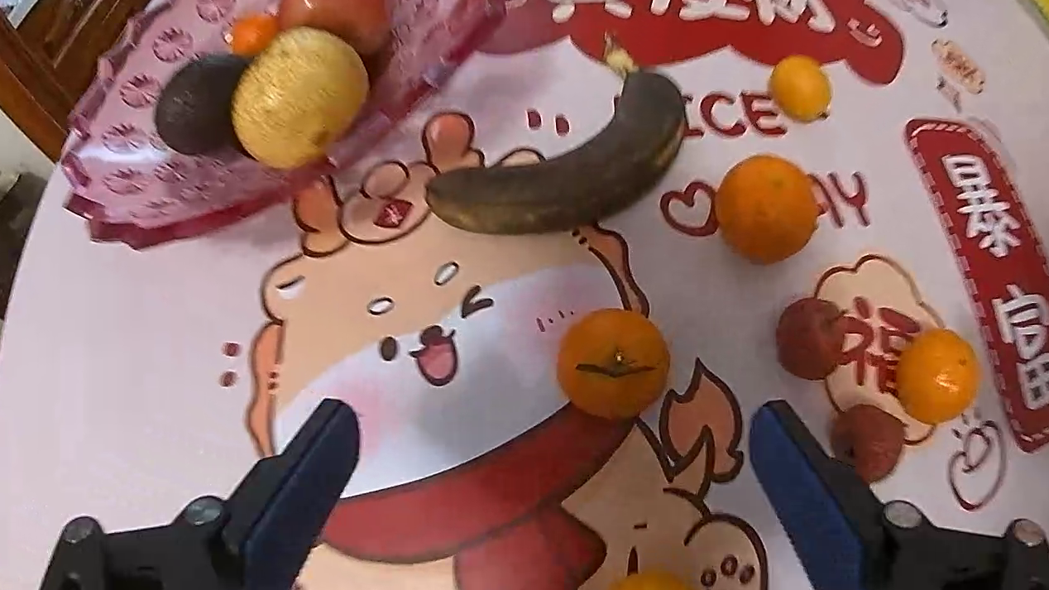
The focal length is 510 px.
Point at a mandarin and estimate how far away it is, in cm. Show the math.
Location: (613, 362)
Edges: (557, 364), (669, 364)
Size in the image = 669 - 557 = 112 px
Physical size ≈ 3.9 cm
Distance = focal length · physical size / size in the image = 510 · 3.9 / 112 = 17.8 cm
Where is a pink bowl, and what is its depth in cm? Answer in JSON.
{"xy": [136, 194], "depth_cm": 19.4}
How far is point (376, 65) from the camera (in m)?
0.266
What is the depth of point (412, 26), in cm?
26.7
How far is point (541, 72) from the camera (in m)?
0.267
